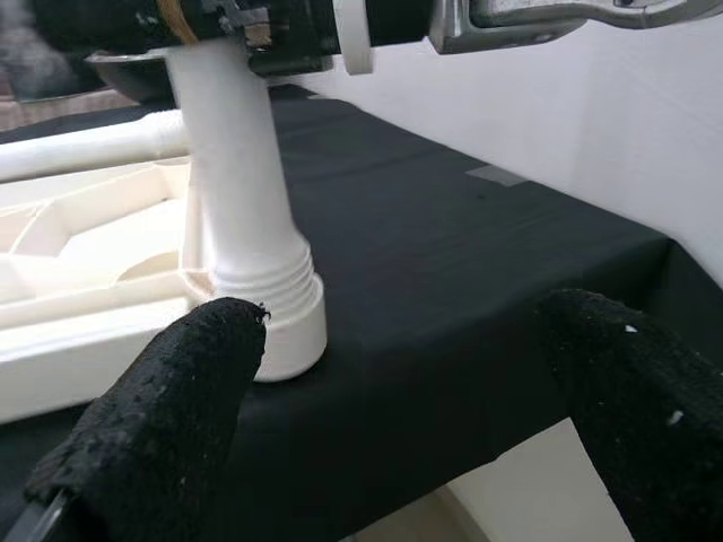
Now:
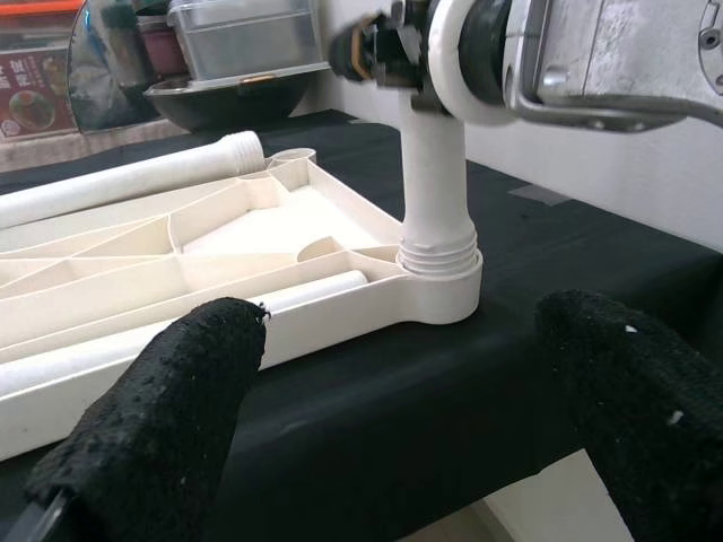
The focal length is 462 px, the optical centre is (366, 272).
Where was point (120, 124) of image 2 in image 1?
[61, 93]
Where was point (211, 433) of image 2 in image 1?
on the gripper
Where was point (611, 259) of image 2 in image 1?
[564, 242]
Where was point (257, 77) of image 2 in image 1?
hidden
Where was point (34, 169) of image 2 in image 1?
out of view
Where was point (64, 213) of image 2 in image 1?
out of view
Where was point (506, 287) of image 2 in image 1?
[458, 271]
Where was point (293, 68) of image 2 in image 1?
hidden
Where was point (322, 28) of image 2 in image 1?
out of view
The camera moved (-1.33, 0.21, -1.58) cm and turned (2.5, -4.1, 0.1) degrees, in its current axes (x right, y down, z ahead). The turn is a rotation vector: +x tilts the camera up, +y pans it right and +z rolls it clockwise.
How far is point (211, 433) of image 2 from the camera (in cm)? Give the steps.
Match in image 1: it moves with the camera, so can't triangulate
Depth by eye: about 7.3 cm
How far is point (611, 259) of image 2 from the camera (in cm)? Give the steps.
Match in image 1: (564, 242)
Lens distortion: small
Without the rotation = (564, 242) rotated by (-2.5, 4.1, -0.1) degrees = (604, 261)
Disparity in x = 604 - 611 = -7 px, too small to triangulate
Depth by eye: about 33.1 cm
